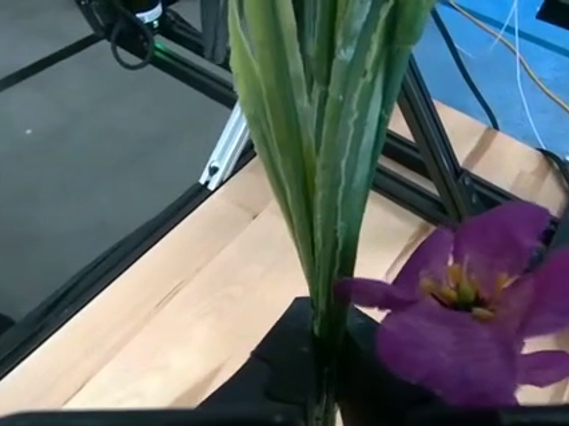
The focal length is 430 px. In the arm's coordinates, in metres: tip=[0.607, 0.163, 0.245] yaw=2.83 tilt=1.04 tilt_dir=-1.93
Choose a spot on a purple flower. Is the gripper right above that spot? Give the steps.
Purple flower: pixel (478, 301)
Spot straight below the gripper: (329, 314)
Gap right in the image ≈ 0.022 m
Gap up in the image ≈ -0.013 m (measured parallel to the ground, though from here the point appears above the landing spot)
Image right, in the arm's axes = (cos(yaw), sin(yaw)) = (cos(2.83), sin(2.83)) = (-0.952, 0.307)
Image up, in the arm's axes = (-sin(yaw), cos(yaw)) = (-0.307, -0.952)
Move = gap right × image right + gap up × image up = 0.022 × (-0.952, 0.307) + (-0.013) × (-0.307, -0.952) = (-0.017, 0.019) m
Target = tip + move = (0.607, 0.163) + (-0.017, 0.019) = (0.590, 0.182) m
Length of the move = √((-0.017)² + 0.019²) = 0.025 m
Lined up (within 0.02 m)? 0.025 ≥ 0.02, so no
